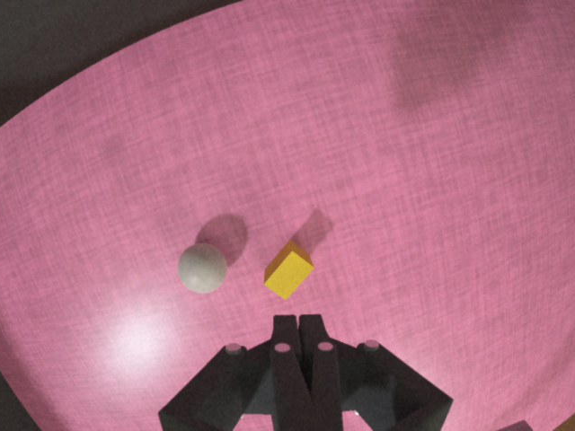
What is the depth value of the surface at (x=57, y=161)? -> 9.3 inches
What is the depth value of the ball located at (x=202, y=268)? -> 8.7 inches
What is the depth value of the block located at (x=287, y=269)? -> 9.0 inches
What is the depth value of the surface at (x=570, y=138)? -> 10.1 inches
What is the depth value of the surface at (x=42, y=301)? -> 10.2 inches
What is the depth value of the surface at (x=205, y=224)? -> 10.0 inches
